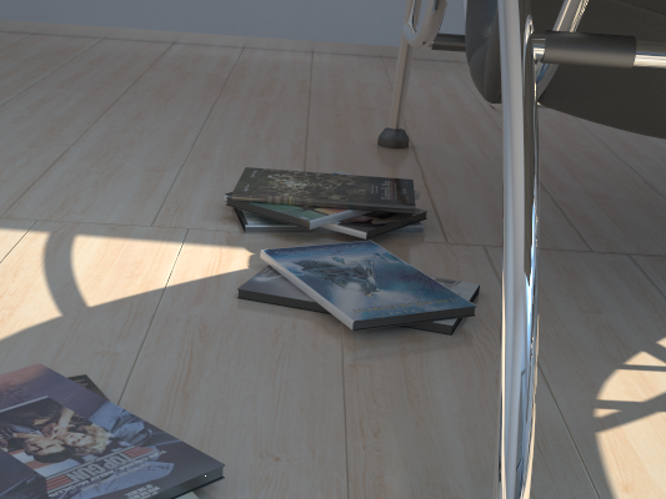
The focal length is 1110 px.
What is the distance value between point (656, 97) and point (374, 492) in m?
0.69

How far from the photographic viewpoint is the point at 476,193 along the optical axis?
222 cm

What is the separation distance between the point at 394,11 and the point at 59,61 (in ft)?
4.04

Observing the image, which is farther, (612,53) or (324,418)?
(324,418)

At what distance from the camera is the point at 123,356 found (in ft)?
4.42

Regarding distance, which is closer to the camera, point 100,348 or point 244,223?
point 100,348

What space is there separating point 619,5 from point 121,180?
114 centimetres

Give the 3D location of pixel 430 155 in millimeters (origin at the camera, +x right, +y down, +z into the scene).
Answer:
(223, -215, 2540)

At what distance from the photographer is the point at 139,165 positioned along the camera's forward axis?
227 cm

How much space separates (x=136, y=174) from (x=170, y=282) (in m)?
0.64

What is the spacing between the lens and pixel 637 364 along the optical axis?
1.42 metres

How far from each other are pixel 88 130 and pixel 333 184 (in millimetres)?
816

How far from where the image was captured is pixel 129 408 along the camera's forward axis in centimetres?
121

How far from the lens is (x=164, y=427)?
1.17 meters

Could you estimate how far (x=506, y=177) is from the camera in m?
1.01

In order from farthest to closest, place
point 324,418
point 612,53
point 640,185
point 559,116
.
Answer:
point 559,116 → point 640,185 → point 324,418 → point 612,53

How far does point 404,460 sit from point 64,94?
2.09 meters

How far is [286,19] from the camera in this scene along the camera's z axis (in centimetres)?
404

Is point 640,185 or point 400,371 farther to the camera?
point 640,185

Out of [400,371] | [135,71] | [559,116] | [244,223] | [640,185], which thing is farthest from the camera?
[135,71]

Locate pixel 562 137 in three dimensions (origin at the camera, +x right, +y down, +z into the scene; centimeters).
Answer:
(59, -29, 284)

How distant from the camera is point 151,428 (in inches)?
43.7

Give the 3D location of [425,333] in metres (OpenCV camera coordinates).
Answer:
(0.12, 0.11, 1.48)
